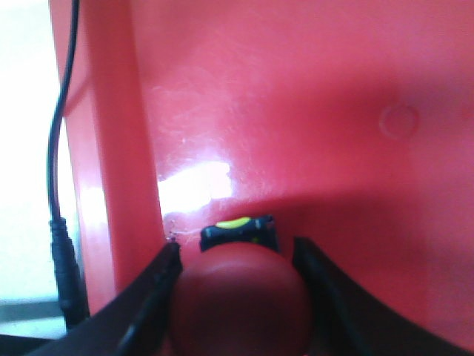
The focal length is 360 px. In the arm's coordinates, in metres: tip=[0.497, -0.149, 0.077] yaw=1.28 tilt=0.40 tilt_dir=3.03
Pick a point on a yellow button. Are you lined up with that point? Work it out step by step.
Yellow button: pixel (241, 222)
Where the gripper would land: (244, 269)
Error right in the picture ≈ -0.002 m
Error up in the picture ≈ 0.013 m
Picture right, in the arm's axes = (cos(yaw), sin(yaw)) = (cos(1.28), sin(1.28)) = (0.287, 0.958)
Picture up, in the arm's axes = (-sin(yaw), cos(yaw)) = (-0.958, 0.287)
Move = error right × picture right + error up × picture up = -0.002 × (0.287, 0.958) + 0.013 × (-0.958, 0.287) = (-0.013, 0.002) m
Goal = tip + move = (0.497, -0.149) + (-0.013, 0.002) = (0.484, -0.147) m
Distance to move = √((-0.013)² + 0.002²) = 0.013 m
Lined up (within 0.02 m)? 0.013 < 0.02, so yes
